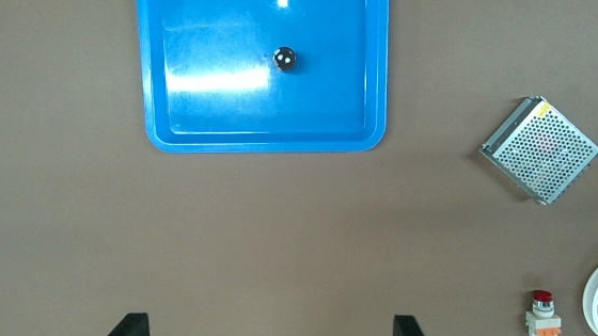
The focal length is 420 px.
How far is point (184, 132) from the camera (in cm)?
60.2
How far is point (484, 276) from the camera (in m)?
0.628
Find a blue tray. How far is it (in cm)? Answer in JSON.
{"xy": [155, 49], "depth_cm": 56.8}
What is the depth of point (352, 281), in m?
0.635
